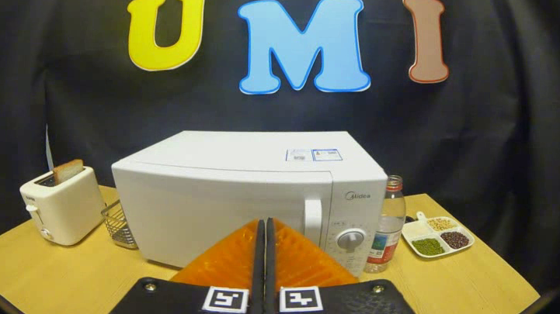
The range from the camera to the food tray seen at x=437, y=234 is 44.0 centimetres.
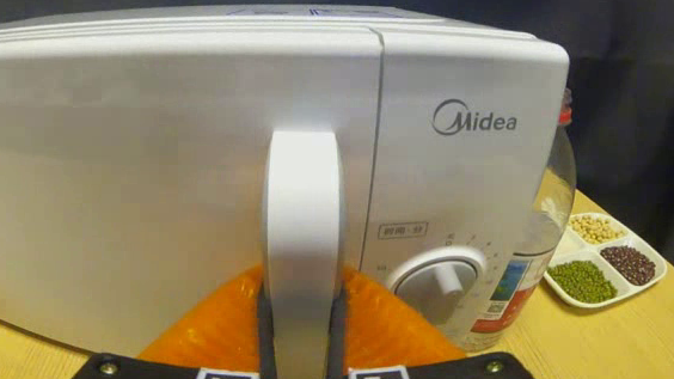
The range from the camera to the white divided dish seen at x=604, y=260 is 30.6 centimetres.
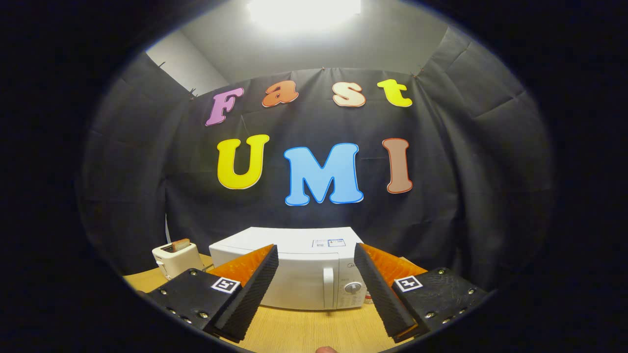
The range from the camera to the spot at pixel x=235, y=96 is 85.4 centimetres.
